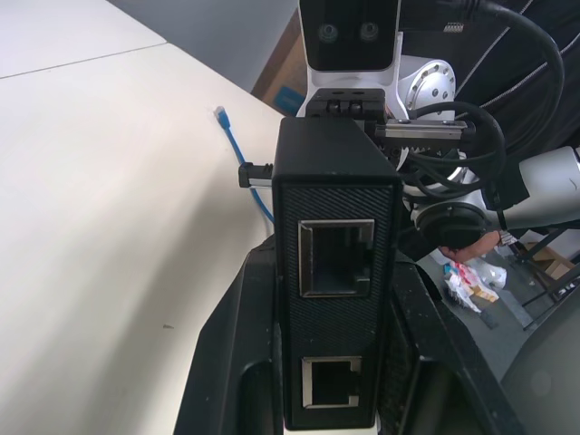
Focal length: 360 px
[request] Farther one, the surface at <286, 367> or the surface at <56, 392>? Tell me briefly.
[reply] Probably the surface at <56, 392>.
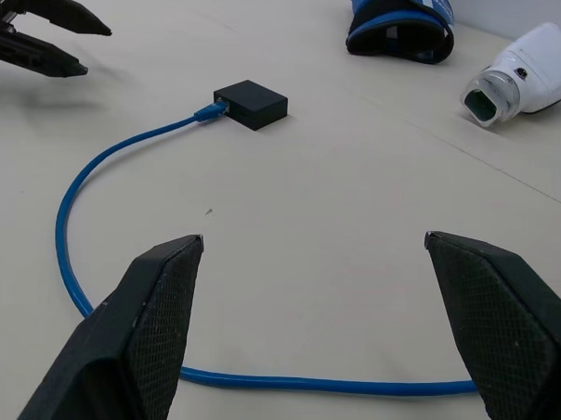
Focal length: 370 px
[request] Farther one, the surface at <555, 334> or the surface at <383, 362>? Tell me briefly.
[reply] Probably the surface at <383, 362>.
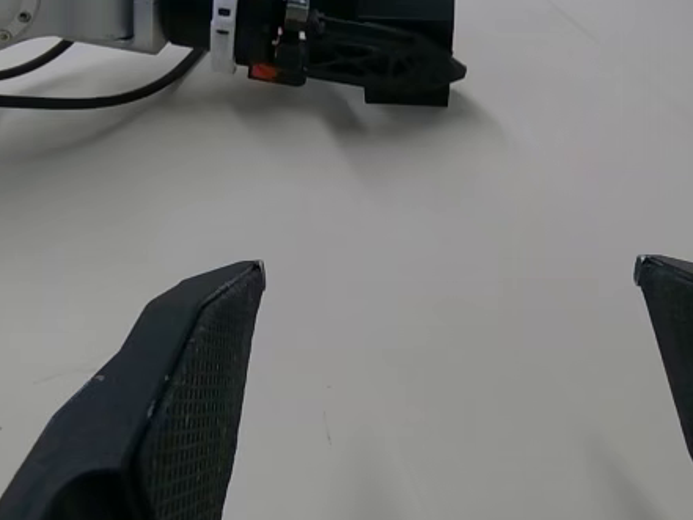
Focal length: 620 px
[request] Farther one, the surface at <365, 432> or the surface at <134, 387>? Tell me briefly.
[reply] Probably the surface at <365, 432>.
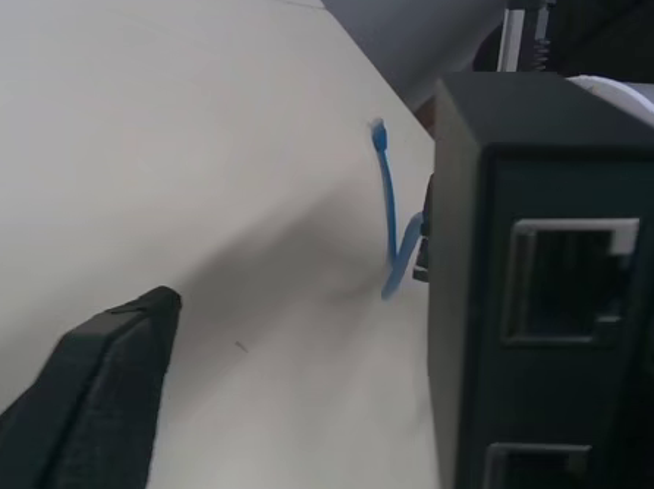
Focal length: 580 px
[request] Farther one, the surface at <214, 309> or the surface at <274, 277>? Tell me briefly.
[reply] Probably the surface at <274, 277>.
